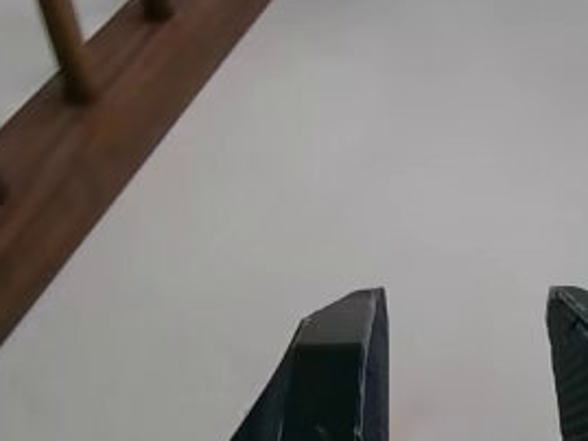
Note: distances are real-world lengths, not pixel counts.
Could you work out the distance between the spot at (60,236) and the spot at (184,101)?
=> 6.0 cm.
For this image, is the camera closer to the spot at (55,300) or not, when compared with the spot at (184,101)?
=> Yep.
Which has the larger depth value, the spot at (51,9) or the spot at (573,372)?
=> The spot at (51,9).
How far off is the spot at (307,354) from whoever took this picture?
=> 7.9 cm.
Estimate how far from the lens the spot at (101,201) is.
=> 22.0 cm.
